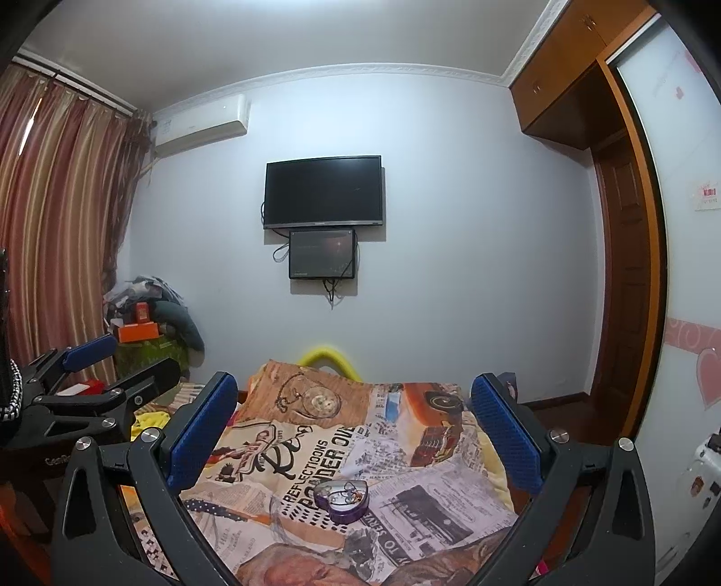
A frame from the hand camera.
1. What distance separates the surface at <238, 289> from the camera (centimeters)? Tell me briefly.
Measured from the camera, the surface at <238, 289> is 173.6 cm away.
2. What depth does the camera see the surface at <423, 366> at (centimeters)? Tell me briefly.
The estimated depth of the surface at <423, 366> from the camera is 167.4 cm.
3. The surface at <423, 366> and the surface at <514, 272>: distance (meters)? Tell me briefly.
Between the surface at <423, 366> and the surface at <514, 272>, the distance is 0.851 m.
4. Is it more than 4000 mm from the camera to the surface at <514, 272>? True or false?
False
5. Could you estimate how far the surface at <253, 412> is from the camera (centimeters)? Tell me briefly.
The depth of the surface at <253, 412> is 79.7 cm.
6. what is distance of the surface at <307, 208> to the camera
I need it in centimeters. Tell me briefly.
The depth of the surface at <307, 208> is 158.9 cm.
